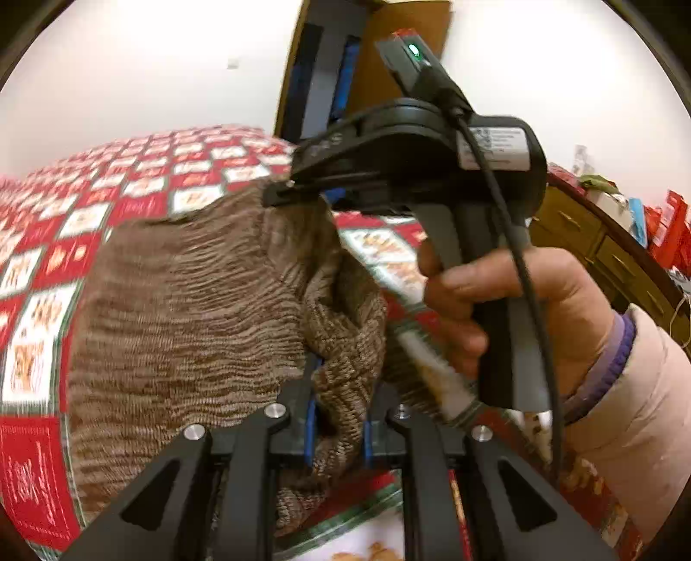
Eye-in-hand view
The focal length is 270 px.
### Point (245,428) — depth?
6.8 centimetres

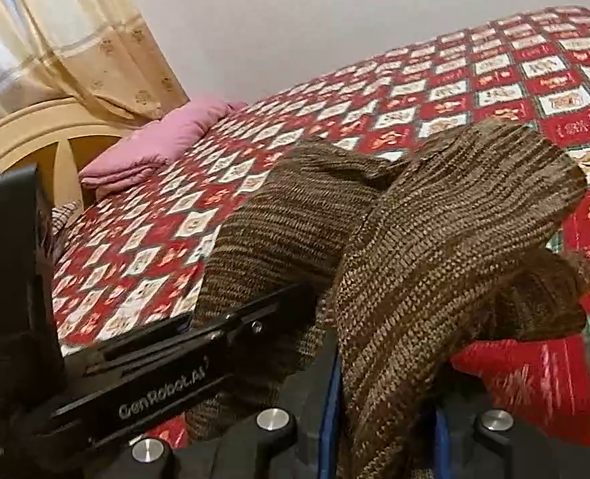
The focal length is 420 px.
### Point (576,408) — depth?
18.4 centimetres

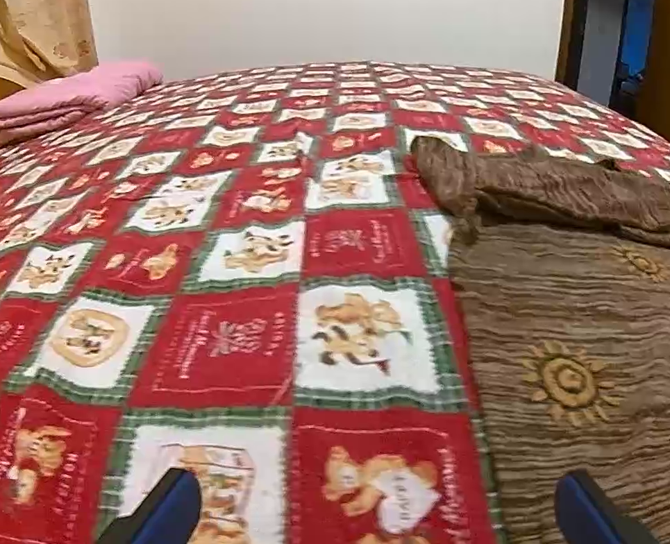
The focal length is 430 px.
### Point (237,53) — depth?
196.2 centimetres

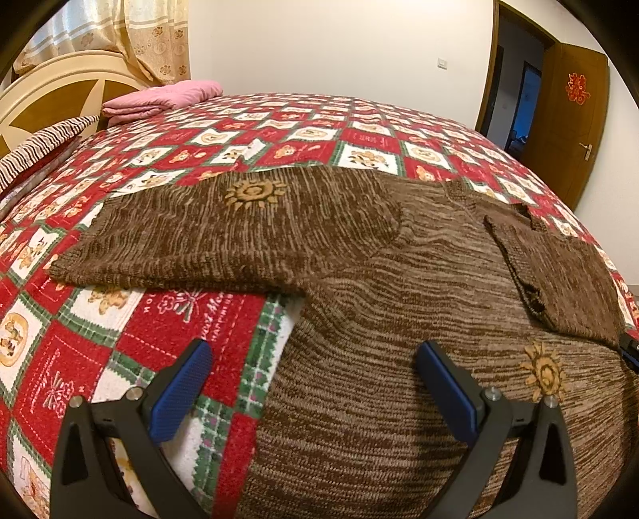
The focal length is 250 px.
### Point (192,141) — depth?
36.7 centimetres

